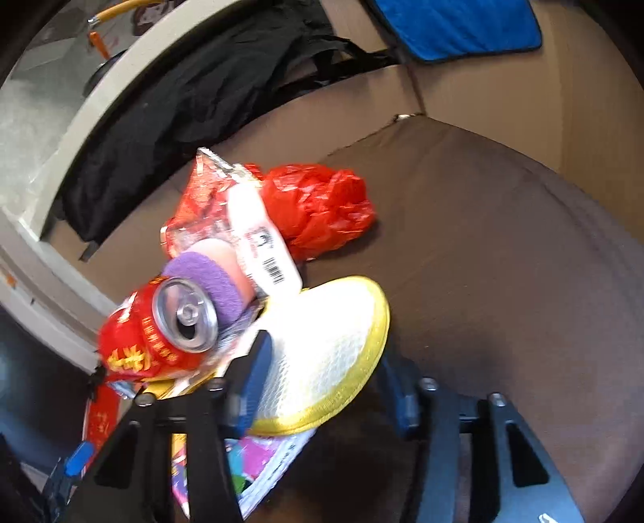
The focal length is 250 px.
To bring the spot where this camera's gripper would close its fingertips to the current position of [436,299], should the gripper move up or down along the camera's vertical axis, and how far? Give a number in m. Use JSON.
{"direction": "up", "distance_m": 0.020}

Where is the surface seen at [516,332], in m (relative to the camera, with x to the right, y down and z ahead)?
(0.108, 0.033, 0.103)

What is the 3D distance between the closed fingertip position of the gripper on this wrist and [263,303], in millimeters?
61

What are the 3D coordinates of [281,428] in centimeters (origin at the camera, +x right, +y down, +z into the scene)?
(-1.5, 5.9, 8.0)

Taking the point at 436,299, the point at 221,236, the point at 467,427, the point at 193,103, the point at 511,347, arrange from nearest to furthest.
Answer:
the point at 467,427
the point at 511,347
the point at 436,299
the point at 221,236
the point at 193,103

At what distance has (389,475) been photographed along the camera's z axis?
8.9 cm

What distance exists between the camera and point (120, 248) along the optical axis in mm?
444

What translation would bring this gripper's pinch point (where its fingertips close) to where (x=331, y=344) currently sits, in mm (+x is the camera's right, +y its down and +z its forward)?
(3, -9, -37)

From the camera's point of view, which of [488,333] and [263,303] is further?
[263,303]

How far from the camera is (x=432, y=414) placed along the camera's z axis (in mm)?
61

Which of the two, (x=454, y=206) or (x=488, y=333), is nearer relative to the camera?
(x=488, y=333)

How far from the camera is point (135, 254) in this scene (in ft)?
1.525

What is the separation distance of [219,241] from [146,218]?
0.375 metres

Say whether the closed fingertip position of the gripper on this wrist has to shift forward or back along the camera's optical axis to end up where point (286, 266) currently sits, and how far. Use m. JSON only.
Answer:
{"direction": "forward", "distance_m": 0.041}

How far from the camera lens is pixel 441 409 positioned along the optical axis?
0.205 feet

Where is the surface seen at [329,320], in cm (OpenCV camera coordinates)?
(0.4, 2.0, 10.3)

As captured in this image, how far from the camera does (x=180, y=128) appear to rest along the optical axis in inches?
11.03

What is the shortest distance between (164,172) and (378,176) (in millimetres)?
347

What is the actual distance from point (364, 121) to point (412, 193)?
0.202 meters

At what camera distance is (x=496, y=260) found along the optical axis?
0.435ft

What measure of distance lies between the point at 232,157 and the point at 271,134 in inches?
2.91

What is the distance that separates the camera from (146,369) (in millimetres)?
123

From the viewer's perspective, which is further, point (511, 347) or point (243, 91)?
point (243, 91)

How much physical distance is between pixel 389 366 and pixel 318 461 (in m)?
0.075

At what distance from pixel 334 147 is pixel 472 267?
0.299 meters

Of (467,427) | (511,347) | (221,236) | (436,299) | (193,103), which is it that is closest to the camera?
(467,427)

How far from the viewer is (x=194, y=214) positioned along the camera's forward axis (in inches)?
7.00
